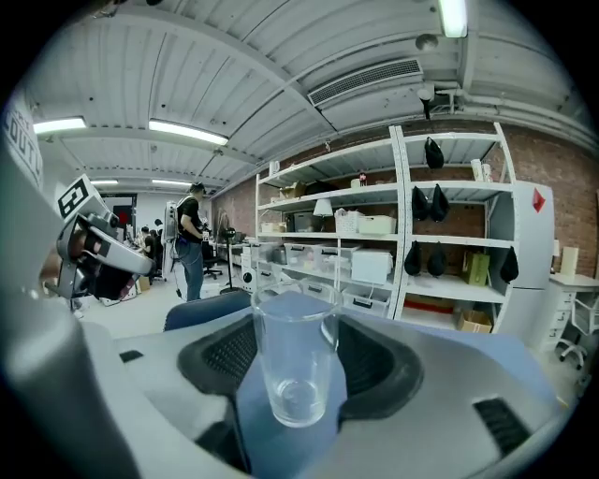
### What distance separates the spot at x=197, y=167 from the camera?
297 centimetres

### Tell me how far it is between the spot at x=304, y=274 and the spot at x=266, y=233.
82 centimetres

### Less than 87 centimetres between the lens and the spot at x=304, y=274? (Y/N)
N

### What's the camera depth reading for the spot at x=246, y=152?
267 centimetres

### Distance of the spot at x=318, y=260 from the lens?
142 centimetres

